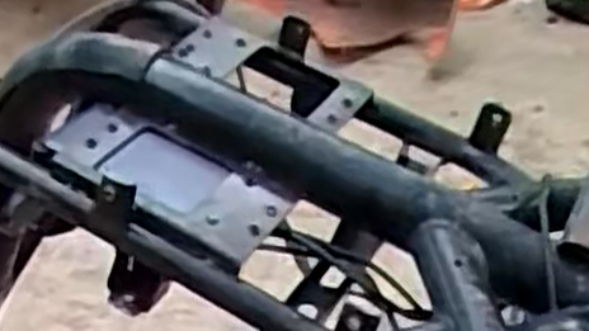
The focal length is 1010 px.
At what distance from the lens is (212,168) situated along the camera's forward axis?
1.830ft

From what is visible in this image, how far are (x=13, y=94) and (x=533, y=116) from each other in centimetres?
106.7

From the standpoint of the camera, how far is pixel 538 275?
1.731 feet

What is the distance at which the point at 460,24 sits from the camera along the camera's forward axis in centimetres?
159.4

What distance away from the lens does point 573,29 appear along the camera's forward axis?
1821 mm

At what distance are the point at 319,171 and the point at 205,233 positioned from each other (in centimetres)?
7.4

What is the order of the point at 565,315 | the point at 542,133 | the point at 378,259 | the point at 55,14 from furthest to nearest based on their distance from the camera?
the point at 55,14 → the point at 542,133 → the point at 378,259 → the point at 565,315

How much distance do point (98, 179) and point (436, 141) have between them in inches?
8.71

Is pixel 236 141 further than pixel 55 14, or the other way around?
pixel 55 14

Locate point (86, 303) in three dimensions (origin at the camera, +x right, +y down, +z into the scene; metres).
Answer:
(-0.248, 0.165, 1.189)

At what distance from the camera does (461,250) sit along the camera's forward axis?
54.0 cm

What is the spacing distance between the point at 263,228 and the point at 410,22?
3.681ft

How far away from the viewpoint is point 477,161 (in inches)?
24.76

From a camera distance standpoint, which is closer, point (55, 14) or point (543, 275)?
point (543, 275)

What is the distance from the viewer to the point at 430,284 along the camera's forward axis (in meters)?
0.547

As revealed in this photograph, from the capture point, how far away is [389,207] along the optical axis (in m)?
0.555

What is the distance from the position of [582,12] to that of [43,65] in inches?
53.71

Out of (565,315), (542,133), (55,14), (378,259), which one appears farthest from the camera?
(55,14)

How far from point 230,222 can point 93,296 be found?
2.312ft

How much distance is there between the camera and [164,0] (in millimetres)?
676

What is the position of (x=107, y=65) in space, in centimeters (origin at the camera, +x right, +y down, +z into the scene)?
(-10.7, -5.8, 57.5)

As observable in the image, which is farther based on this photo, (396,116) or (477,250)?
(396,116)

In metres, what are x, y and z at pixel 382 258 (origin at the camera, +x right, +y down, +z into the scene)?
(0.050, 0.052, 0.570)
